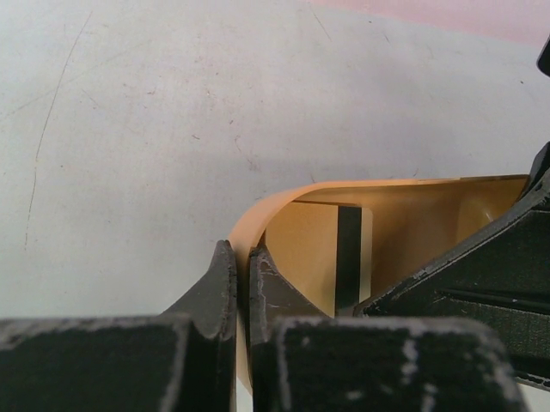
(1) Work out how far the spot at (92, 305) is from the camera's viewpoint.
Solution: 8.9 inches
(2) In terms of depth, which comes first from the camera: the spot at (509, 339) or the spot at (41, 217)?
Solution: the spot at (509, 339)
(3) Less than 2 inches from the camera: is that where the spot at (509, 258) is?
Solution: no
